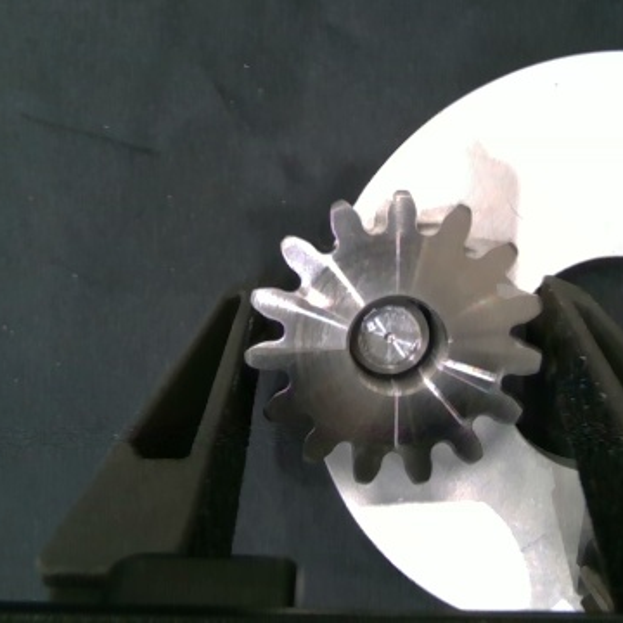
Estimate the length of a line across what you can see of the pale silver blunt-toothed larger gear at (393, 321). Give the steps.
True size: about 4.7 cm
Edges: (390, 451), (397, 192)
Apparent size = sqrt((397 - 390)^2 + (451 - 192)^2) = 259 px
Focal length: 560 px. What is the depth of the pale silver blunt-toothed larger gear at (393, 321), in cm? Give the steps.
Distance from the camera = focal length * true size / apparent size = 560 * 4.7 / 259 = 10.2 cm
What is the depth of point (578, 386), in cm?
9.7
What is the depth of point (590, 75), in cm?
11.9
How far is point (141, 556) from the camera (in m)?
0.07
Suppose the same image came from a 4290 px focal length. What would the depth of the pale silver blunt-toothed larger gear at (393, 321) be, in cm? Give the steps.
Distance from the camera = focal length * true size / apparent size = 4290 * 4.7 / 259 = 77.8 cm
